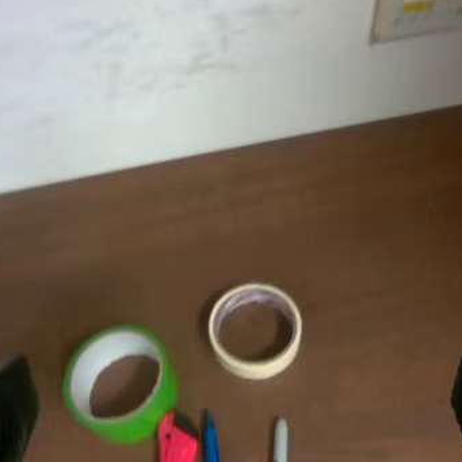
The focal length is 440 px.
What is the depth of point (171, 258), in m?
0.515
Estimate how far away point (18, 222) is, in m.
0.561
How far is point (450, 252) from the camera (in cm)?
50.6
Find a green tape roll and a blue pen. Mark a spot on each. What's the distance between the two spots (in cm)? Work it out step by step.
Green tape roll: pixel (121, 342), depth ≈ 41.5 cm
Blue pen: pixel (212, 435), depth ≈ 38.1 cm
Offset in the image plane ≈ 11.4 cm
Depth offset = 41.5 - 38.1 = 3.4 cm
Straight-line distance = sqrt(offset in the image plane^2 + depth offset^2) = sqrt(11.4^2 + 3.4^2) = 11.9 cm
